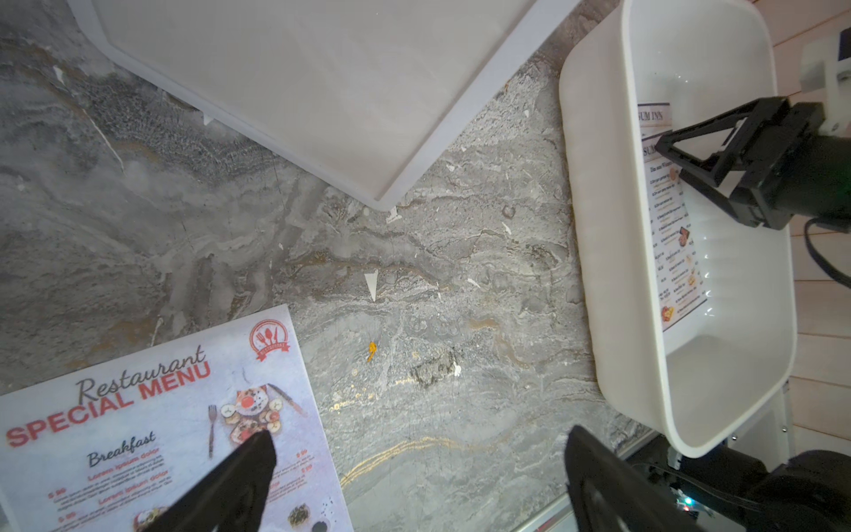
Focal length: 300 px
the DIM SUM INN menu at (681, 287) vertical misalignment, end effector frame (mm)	down 84
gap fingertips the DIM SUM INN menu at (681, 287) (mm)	400
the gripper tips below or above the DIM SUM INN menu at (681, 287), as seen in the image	below
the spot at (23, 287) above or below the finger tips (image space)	above
